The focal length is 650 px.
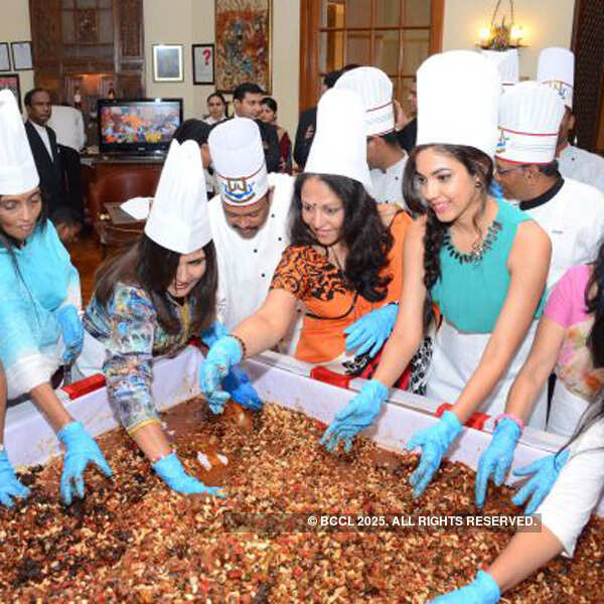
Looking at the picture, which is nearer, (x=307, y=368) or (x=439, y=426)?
(x=439, y=426)

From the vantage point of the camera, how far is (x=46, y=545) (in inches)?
45.4

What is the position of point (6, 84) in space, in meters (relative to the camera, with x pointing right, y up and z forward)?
(-3.50, 2.58, 7.65)

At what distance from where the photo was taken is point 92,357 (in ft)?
5.86

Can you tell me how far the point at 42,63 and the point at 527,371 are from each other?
756cm

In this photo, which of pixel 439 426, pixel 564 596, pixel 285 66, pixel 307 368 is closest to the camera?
pixel 564 596

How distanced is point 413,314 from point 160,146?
6.04 m

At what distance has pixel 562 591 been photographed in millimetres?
1070

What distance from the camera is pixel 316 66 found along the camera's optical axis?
641cm

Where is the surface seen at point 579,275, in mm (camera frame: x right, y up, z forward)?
(573, 55, 1336)

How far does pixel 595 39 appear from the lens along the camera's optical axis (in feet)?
17.4

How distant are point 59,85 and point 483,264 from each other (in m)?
7.29

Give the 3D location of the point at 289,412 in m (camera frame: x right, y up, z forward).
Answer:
(-0.03, -0.27, 1.60)

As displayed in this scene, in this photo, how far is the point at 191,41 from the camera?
7371 millimetres

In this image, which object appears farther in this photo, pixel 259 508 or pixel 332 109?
pixel 332 109

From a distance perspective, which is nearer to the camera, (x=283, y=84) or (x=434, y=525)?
(x=434, y=525)

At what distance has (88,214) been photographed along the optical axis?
22.2ft

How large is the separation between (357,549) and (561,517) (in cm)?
35

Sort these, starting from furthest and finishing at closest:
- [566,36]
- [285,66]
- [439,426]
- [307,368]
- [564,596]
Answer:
1. [285,66]
2. [566,36]
3. [307,368]
4. [439,426]
5. [564,596]

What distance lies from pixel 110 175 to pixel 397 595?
13.2 ft

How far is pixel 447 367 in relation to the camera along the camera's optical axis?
166 centimetres

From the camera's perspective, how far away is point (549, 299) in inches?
55.1

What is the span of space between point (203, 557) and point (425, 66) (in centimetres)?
111
